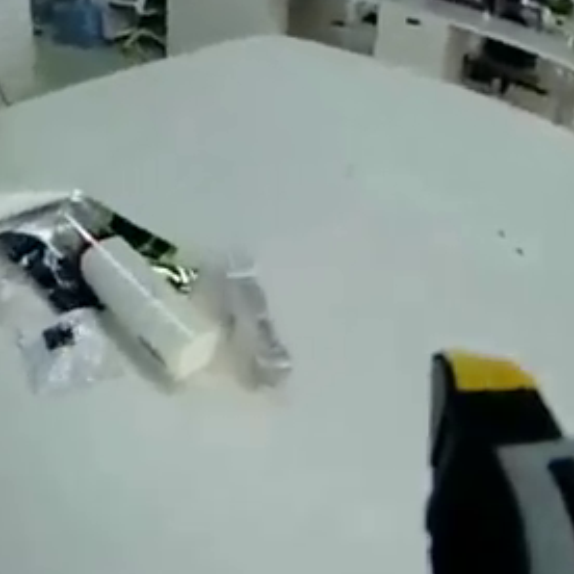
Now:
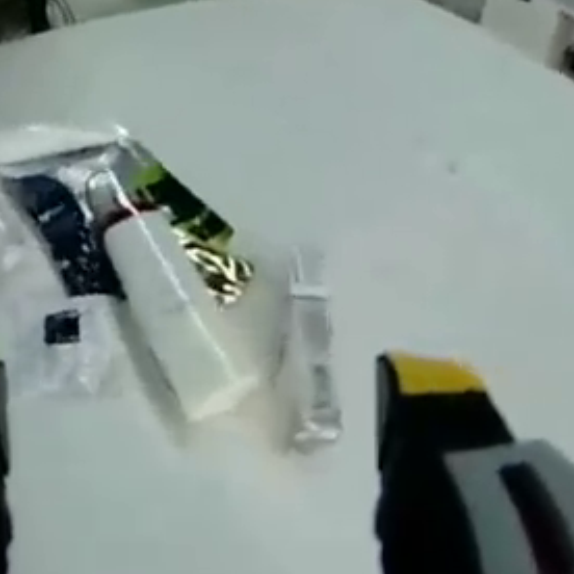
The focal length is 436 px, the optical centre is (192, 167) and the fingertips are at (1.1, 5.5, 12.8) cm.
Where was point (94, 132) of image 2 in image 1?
[48, 192]
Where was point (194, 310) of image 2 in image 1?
[159, 303]
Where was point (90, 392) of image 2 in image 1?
[92, 378]
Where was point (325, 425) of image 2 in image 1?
[276, 358]
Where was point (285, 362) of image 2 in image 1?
[236, 324]
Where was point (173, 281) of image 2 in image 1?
[137, 284]
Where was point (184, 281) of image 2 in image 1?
[146, 282]
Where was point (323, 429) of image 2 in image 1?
[275, 361]
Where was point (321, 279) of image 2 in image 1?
[251, 267]
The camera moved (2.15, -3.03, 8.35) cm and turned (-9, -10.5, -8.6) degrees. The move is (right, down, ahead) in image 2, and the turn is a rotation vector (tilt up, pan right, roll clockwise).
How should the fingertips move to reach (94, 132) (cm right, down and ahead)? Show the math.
In image 1: (48, 192)
Lens distortion: too large to triangulate
Depth ≈ 36.2 cm
Right of the camera ≈ -8.3 cm
Down from the camera ≈ -3.0 cm
From the fingertips = (right, down, depth) − fingertips = (-8.3, -3.0, 36.2) − (1.1, 5.5, 12.8) = (-9.4, -8.5, 23.4) cm
Between the fingers? no
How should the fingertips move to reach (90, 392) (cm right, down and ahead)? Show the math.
In image 1: (92, 378)
Lens distortion: noticeable, but triangulation still works here
Corrected for the turn = (92, 378) rotated by (9, 10.5, 8.6) degrees = (154, 284)
Shift in y = 284 − 392 = -108 px
Pixels from centre = 284 − 167 = 117 px
Depth = (focal length × move down − pixels from centre × move ahead) / shift = (436 × (-3.03) − 117 × 8.35) / (-108) = (-1321.08 − 976.95) / (-108) = -2298.03 / (-108) = 21.3 cm
Right of the camera ≈ -5.6 cm
Down from the camera ≈ 12.4 cm
From the fingertips = (right, down, depth) − fingertips = (-5.6, 12.4, 21.3) − (1.1, 5.5, 12.8) = (-6.7, 6.9, 8.5) cm
Between the fingers? no
